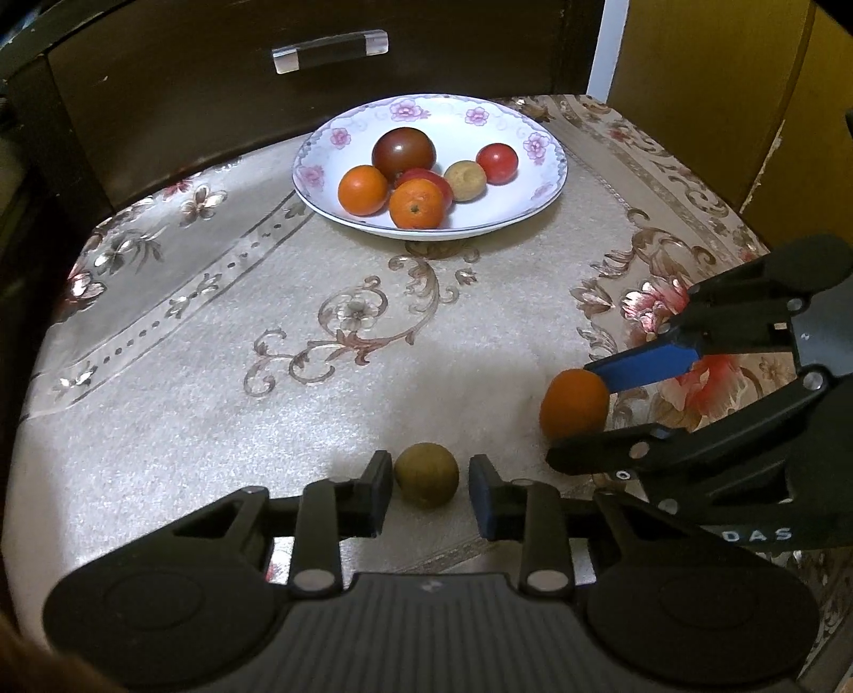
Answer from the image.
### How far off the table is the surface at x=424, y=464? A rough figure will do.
Relative to the table, the height of the surface at x=424, y=464 is 1 in.

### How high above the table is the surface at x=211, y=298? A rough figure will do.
Measured up from the table, the surface at x=211, y=298 is at 0 in.

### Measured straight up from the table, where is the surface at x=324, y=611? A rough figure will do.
Measured up from the table, the surface at x=324, y=611 is at 4 in.

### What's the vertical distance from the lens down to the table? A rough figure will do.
The lens's height over the table is 7 in.

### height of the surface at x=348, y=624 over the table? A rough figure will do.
The surface at x=348, y=624 is 4 in above the table.

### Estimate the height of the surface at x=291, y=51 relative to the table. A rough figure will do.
Measured up from the table, the surface at x=291, y=51 is at 4 in.

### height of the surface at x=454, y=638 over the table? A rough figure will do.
Measured up from the table, the surface at x=454, y=638 is at 4 in.

